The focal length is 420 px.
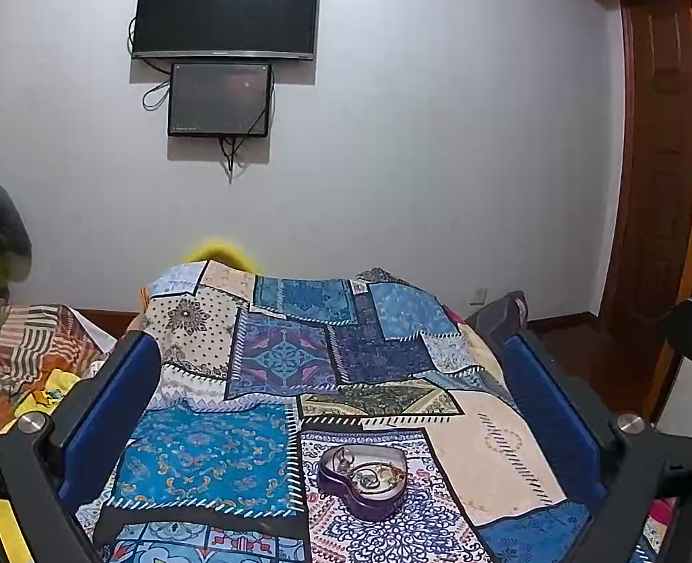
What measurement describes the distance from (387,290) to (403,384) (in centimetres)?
36.9

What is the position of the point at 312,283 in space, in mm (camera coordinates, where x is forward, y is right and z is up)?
(1150, -91, -6)

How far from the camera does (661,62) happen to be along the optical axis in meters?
1.414

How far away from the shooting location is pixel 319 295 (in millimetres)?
1093

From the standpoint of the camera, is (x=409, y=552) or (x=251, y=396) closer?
(x=409, y=552)

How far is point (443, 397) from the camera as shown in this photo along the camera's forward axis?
0.633m

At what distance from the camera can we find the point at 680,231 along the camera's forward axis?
147.7 centimetres

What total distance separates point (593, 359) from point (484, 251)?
2.801 feet

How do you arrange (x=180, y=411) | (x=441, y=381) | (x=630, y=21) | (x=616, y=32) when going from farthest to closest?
(x=616, y=32)
(x=630, y=21)
(x=441, y=381)
(x=180, y=411)

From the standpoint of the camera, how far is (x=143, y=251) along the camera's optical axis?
1.587 metres

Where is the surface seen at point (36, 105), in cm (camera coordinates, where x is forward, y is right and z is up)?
(127.7, -132.7, 69.2)

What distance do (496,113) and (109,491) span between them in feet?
6.328

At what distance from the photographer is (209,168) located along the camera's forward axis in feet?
5.048

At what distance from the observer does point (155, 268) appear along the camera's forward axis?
63.74 inches

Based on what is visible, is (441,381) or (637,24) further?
(637,24)

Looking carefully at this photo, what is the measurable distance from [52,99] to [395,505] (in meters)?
1.837

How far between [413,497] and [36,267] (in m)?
1.839

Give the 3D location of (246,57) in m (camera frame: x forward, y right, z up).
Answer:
(1.373, -0.380, 0.839)

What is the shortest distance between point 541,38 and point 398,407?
6.321 ft

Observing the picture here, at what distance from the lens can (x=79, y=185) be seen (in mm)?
1435

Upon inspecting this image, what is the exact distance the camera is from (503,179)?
71.50 inches

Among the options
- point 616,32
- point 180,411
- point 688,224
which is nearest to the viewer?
point 180,411
